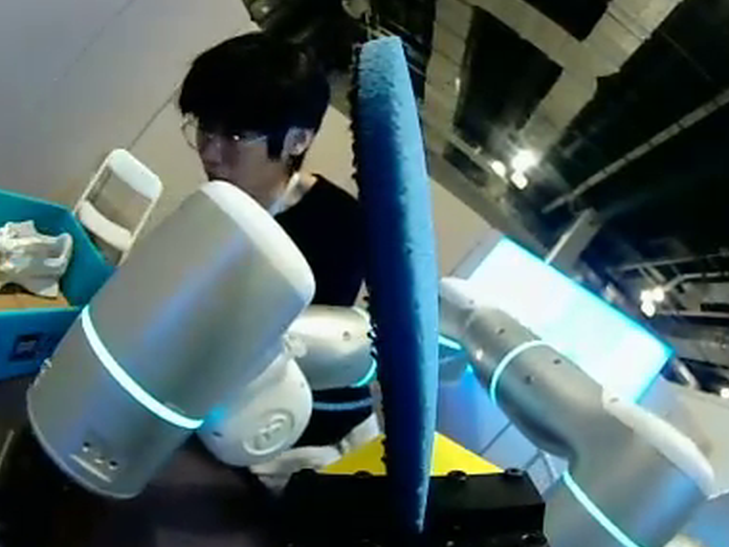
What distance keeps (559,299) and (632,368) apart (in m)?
0.472

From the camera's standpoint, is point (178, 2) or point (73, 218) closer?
point (73, 218)

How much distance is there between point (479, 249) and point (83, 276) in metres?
1.953

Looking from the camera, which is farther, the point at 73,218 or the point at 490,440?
the point at 490,440

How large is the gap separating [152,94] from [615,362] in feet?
8.954

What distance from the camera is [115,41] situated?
147.8cm

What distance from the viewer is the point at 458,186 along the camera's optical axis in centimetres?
715.2

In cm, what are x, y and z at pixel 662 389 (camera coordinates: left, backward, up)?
(-192.7, -204.5, -77.3)

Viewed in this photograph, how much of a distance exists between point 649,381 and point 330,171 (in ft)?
7.047

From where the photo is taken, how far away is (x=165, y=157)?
2.238 metres

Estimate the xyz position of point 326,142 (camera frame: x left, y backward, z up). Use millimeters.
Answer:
(269, -2603, 870)

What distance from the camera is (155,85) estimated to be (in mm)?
1921

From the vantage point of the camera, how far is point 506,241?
1.973 m

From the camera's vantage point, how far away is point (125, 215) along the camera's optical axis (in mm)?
2291

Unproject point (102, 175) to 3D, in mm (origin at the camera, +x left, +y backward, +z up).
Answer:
(1592, -2012, 578)

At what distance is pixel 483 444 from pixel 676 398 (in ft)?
4.764

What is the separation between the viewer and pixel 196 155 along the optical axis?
2.348 metres

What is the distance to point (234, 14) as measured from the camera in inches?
77.32

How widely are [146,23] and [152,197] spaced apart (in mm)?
1043

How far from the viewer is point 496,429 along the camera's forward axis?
75.97 inches
